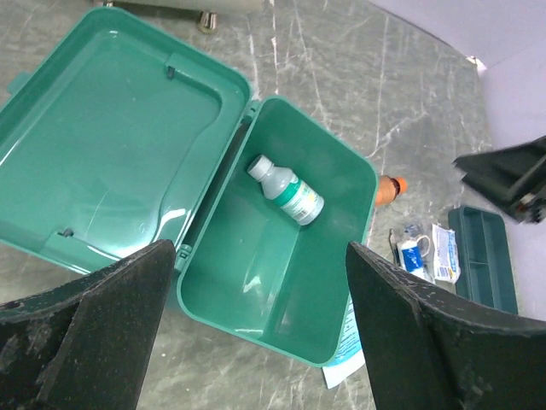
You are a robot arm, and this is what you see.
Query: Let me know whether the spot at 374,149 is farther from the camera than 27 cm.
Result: yes
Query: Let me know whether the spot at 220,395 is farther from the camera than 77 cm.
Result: no
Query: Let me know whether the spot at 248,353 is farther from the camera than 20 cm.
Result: yes
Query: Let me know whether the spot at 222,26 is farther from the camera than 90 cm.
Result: no
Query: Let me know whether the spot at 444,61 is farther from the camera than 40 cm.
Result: yes
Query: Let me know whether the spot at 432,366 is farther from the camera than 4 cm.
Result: yes
